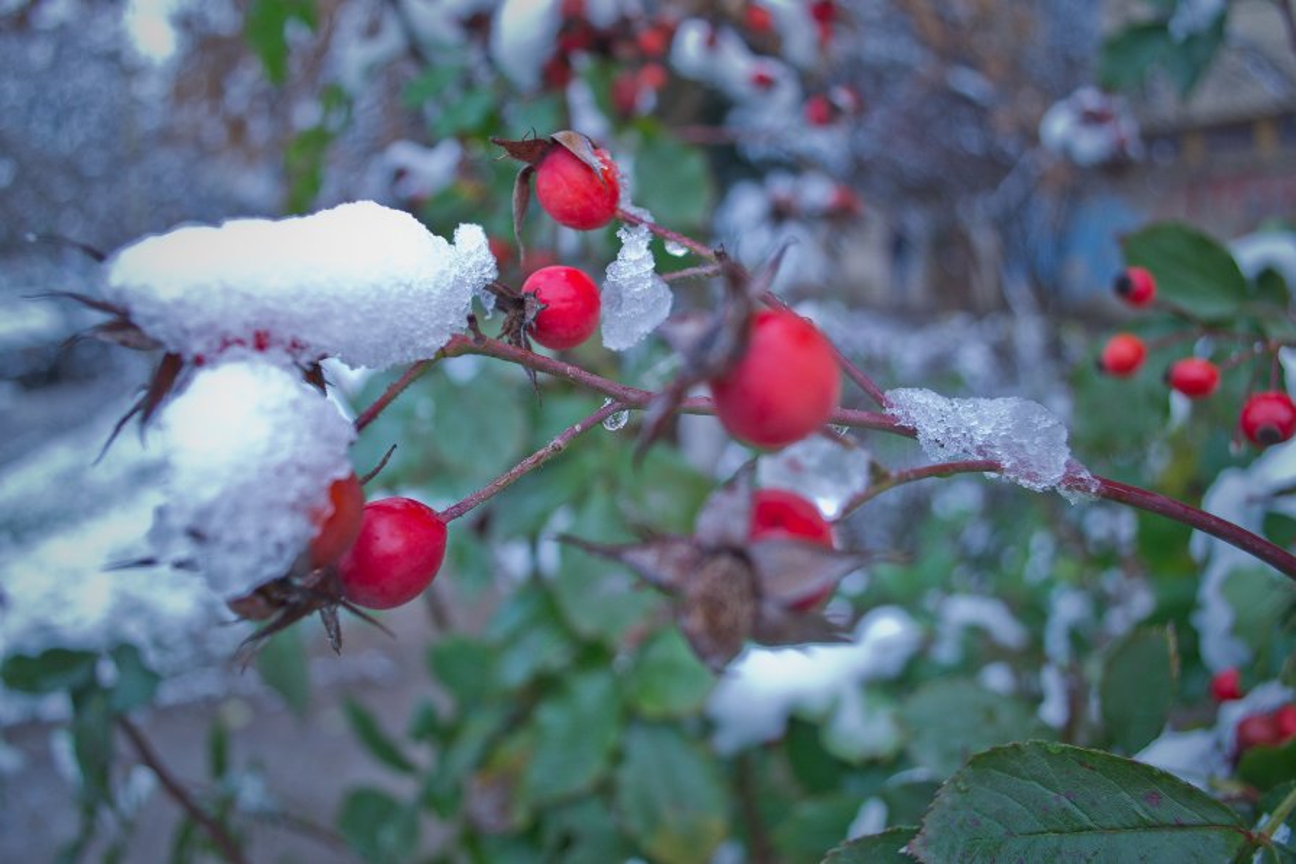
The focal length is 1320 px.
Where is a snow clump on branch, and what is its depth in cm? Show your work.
Location: (304, 285)
Endpoints: (104, 291), (495, 274)
Apparent size = sqrt((495 - 104)^2 + (291 - 274)^2) = 391 px
Actual size: about 4.1 cm
Depth = focal length * actual size / apparent size = 1320 * 4.1 / 391 = 13.8 cm
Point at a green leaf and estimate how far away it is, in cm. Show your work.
Location: (1073, 811)
Endpoints: (931, 805), (1244, 828)
Apparent size = sqrt((1244 - 931)^2 + (828 - 805)^2) = 314 px
Actual size: about 3.7 cm
Depth = focal length * actual size / apparent size = 1320 * 3.7 / 314 = 15.6 cm
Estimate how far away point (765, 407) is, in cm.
11.9
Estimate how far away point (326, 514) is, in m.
0.127
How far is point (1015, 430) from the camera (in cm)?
14.7
